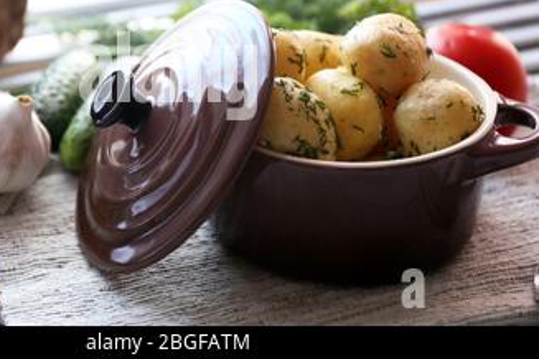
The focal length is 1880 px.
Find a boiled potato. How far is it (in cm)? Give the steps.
Pixel: (386, 53)
Opposite edges: (346, 35), (427, 73)
Apparent size = √((427 - 346)² + (73 - 35)²) = 89 px
Physical size ≈ 4.4 cm
Distance = focal length · physical size / apparent size = 1880 · 4.4 / 89 = 92.9 cm
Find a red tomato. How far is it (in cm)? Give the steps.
Pixel: (483, 56)
Opposite edges: (435, 27), (528, 84)
Apparent size = √((528 - 435)² + (84 - 27)²) = 109 px
Physical size ≈ 6.2 cm
Distance = focal length · physical size / apparent size = 1880 · 6.2 / 109 = 106.9 cm
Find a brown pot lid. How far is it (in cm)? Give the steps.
Pixel: (175, 135)
Opposite edges: (99, 267), (248, 4)
Apparent size = √((248 - 99)² + (267 - 4)²) = 302 px
Physical size ≈ 14.7 cm
Distance = focal length · physical size / apparent size = 1880 · 14.7 / 302 = 91.5 cm
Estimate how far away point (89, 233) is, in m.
0.950
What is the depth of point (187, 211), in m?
0.892
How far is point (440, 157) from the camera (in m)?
0.901
